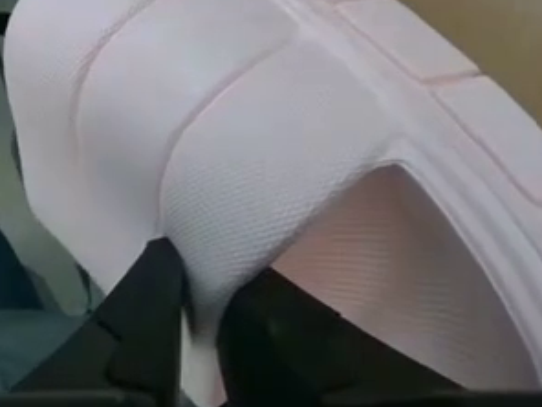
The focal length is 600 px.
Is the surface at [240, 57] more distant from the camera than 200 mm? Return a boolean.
false

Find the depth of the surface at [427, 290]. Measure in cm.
12.4 cm

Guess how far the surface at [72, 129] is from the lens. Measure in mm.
126 mm

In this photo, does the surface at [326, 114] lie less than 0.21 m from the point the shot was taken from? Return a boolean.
true

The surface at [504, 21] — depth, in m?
0.132 m

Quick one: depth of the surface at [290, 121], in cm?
9.4 cm

